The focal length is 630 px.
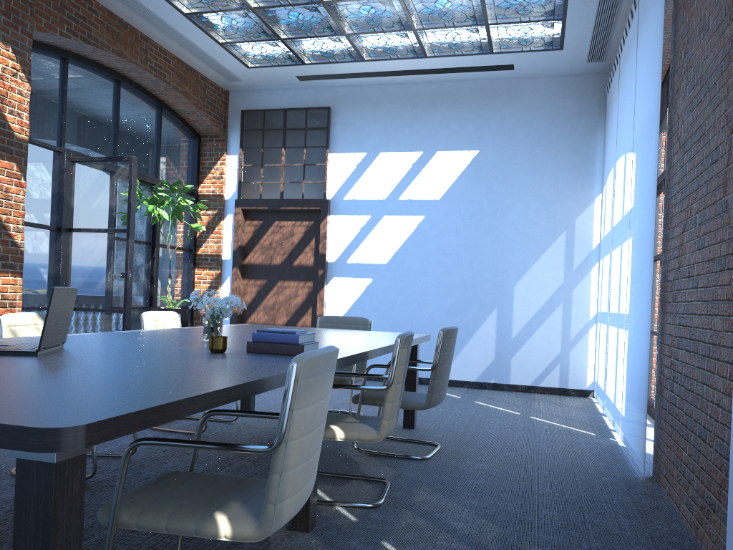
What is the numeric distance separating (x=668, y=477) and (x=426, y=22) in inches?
199

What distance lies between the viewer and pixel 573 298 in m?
7.89

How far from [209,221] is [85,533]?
6.77 m

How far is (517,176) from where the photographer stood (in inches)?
318

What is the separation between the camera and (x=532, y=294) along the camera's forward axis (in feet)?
26.3

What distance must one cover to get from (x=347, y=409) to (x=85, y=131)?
4.21 meters

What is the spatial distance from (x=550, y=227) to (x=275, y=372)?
6.34m

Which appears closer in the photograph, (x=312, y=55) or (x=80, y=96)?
(x=80, y=96)

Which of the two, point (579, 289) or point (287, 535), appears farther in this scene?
point (579, 289)

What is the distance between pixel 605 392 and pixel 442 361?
113 inches

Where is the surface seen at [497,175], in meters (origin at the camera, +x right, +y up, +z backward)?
(1.68, 1.61, -8.14)

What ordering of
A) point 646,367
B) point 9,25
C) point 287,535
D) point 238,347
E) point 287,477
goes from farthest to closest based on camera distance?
point 9,25 → point 646,367 → point 238,347 → point 287,535 → point 287,477

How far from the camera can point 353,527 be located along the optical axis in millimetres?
3038

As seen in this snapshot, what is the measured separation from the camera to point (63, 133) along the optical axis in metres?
6.63

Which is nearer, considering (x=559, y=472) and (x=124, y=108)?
(x=559, y=472)

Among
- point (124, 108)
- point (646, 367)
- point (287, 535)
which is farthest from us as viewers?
point (124, 108)

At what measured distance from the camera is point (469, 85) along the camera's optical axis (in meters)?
8.25

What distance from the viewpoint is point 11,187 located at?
546 centimetres

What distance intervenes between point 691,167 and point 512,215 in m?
4.61

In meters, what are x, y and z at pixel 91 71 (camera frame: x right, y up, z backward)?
(-3.06, 2.54, -7.05)

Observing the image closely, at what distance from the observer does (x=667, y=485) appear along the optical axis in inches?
147

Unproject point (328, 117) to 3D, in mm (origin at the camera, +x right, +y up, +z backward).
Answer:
(-524, 2494, -8672)

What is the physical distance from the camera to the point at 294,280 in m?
8.92
